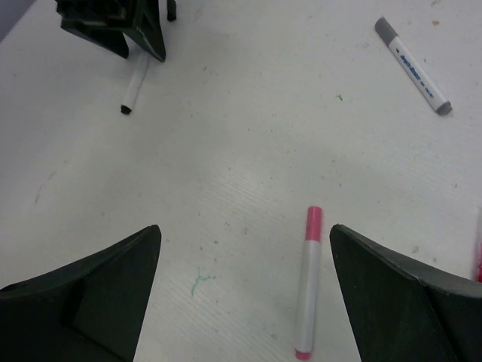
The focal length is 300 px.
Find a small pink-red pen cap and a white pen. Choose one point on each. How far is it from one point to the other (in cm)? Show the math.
Small pink-red pen cap: pixel (315, 213), depth ≈ 26.1 cm
White pen: pixel (440, 105), depth ≈ 26.3 cm
Offset in the image plane ≈ 14.9 cm
Depth offset = 26.3 - 26.1 = 0.2 cm
Straight-line distance = sqrt(offset in the image plane^2 + depth offset^2) = sqrt(14.9^2 + 0.2^2) = 14.9 cm
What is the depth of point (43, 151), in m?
0.368
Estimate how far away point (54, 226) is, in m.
0.329
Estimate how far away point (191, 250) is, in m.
0.283
